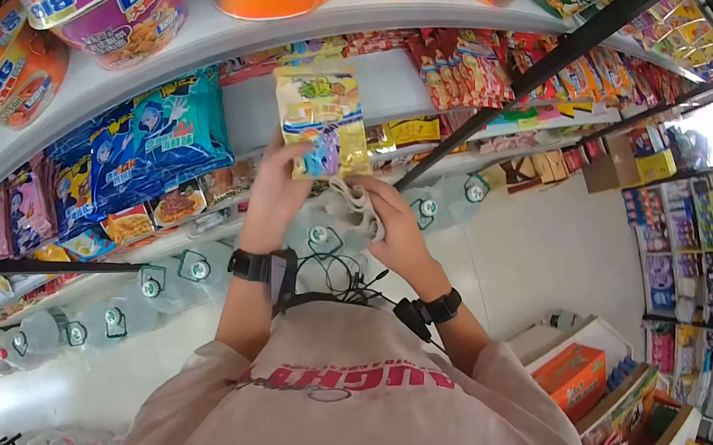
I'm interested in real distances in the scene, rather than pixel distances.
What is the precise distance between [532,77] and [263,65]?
498 millimetres

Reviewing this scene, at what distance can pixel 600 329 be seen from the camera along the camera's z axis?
128.4 centimetres

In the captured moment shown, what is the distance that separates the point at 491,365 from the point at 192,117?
52.2cm

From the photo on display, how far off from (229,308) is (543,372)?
1.304 m

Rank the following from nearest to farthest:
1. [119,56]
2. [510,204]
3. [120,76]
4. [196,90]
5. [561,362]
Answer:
[119,56]
[120,76]
[196,90]
[561,362]
[510,204]

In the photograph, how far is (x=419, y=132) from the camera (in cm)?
90.7

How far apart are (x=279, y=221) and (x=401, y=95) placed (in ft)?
1.257

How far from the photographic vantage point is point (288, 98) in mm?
404

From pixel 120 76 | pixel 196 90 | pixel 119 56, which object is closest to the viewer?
pixel 119 56

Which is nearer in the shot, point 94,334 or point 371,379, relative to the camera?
point 371,379

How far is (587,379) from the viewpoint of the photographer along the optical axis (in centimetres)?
102.3

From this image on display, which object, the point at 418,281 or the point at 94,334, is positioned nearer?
the point at 418,281

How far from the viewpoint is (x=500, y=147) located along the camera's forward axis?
4.177ft

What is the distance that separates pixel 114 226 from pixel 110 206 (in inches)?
14.56

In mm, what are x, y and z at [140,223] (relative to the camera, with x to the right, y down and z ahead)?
(-567, -15, 728)

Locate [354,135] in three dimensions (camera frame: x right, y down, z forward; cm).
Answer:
(-0.2, -12.3, 45.1)

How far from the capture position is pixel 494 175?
4.879 feet

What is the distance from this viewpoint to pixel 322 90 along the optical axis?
41.6 cm

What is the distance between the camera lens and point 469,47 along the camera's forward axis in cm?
53.3

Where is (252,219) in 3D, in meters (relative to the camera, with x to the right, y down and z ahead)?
(-0.128, -0.006, 0.392)

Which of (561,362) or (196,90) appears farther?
(561,362)

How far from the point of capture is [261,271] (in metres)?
0.402

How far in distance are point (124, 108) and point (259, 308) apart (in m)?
0.429
